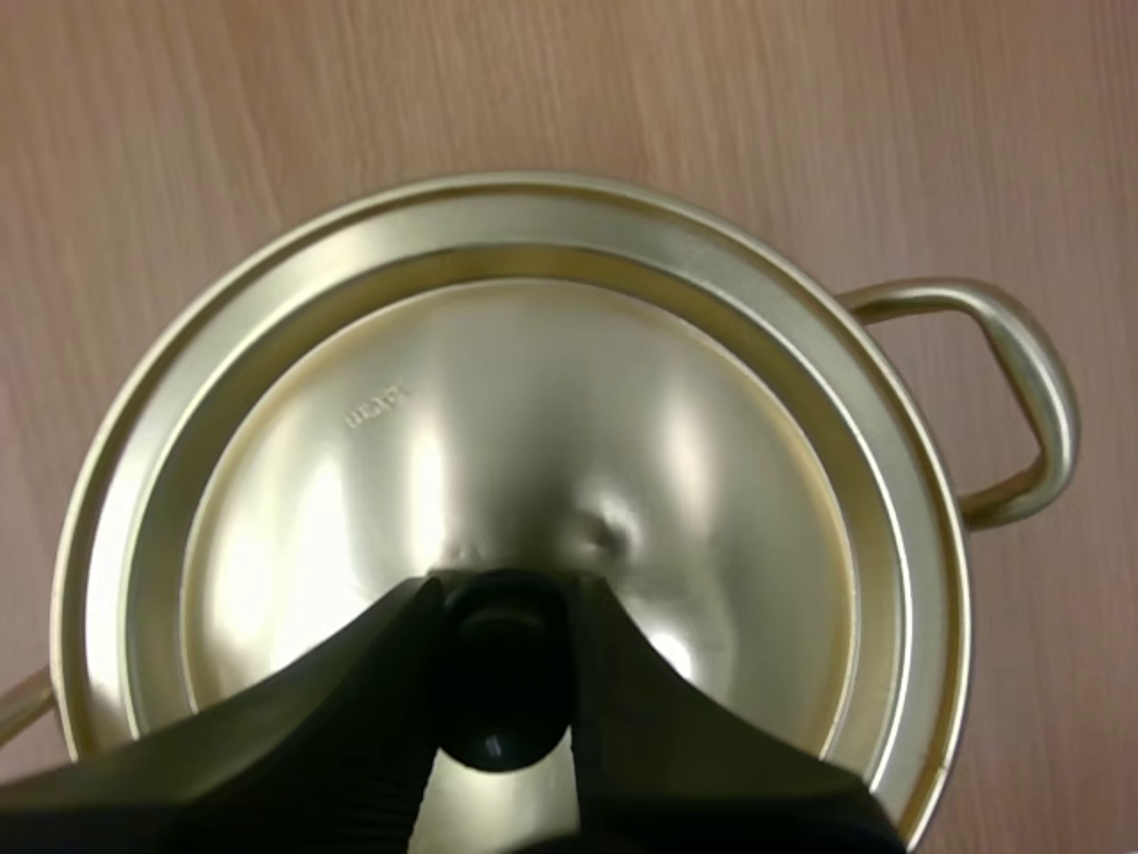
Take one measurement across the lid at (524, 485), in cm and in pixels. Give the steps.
Real size ≈ 17.3 cm
Edges: (96, 443), (958, 529)
Size in pixels = √((958 − 96)² + (529 − 443)²) = 866 px
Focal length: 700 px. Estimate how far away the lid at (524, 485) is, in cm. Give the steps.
Depth = focal length × real size / size in pixels = 700 × 17.3 / 866 = 14.0 cm
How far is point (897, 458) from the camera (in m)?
0.139
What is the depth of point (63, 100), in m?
0.195
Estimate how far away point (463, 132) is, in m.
0.204
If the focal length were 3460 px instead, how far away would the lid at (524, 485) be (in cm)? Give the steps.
Depth = focal length × real size / size in pixels = 3460 × 17.3 / 866 = 69.1 cm
